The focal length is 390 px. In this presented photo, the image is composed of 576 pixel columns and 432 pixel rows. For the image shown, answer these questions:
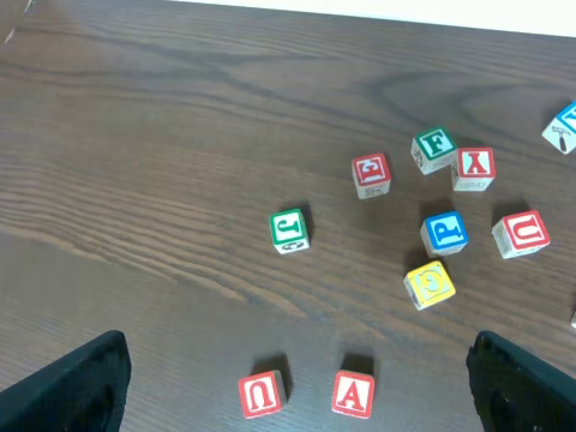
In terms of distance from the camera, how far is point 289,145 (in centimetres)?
42.0

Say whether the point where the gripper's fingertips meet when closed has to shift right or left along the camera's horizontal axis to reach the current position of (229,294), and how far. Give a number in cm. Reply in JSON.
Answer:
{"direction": "left", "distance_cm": 5.7}

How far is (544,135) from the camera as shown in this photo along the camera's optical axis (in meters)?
0.372

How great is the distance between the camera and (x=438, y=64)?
421mm

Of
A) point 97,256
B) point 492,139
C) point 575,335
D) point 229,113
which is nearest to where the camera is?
point 575,335

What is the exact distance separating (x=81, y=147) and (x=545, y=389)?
1.678ft

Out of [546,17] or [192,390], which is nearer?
[192,390]

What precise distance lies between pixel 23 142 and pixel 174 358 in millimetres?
340

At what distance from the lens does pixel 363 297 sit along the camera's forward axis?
35.4 cm

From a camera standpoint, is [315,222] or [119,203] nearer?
[315,222]

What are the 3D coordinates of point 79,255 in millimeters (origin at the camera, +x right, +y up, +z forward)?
(-223, -42, 420)

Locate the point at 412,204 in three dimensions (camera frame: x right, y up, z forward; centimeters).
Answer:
(12.0, 1.1, 37.4)

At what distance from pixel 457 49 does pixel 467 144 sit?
0.119 metres

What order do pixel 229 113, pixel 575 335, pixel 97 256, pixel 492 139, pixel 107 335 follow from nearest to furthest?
pixel 107 335
pixel 575 335
pixel 492 139
pixel 97 256
pixel 229 113

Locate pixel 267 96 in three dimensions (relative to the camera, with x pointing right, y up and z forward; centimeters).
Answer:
(-2.4, 13.7, 44.7)

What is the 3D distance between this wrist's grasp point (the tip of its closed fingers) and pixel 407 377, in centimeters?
27.1

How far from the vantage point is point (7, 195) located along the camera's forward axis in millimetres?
464

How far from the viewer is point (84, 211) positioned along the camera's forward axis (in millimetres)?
437

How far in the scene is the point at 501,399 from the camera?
7.6 centimetres

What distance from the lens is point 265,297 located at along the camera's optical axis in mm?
369

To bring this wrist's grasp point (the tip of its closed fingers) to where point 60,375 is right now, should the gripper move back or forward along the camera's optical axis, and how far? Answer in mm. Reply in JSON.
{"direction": "back", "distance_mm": 20}

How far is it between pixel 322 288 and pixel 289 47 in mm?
289

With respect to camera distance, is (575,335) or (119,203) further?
(119,203)

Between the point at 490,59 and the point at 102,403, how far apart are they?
466mm

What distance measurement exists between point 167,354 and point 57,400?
0.317 metres

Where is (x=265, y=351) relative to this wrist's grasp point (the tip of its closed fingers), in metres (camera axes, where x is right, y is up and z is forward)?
(-0.021, -0.088, 0.258)

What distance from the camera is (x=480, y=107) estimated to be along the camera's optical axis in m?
0.395
